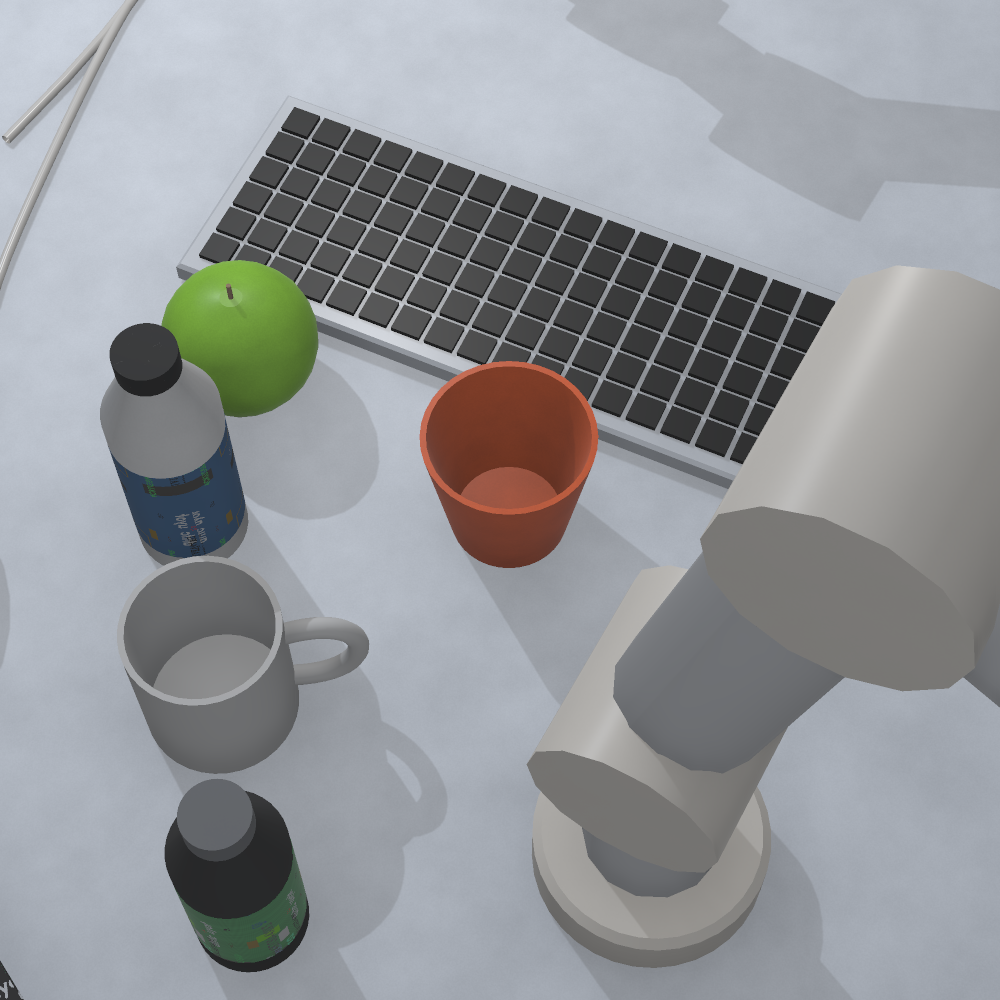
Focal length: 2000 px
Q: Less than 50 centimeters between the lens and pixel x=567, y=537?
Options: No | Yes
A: No
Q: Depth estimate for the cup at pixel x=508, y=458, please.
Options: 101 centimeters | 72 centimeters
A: 101 centimeters
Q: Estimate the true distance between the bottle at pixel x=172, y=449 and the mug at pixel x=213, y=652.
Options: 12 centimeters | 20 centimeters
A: 12 centimeters
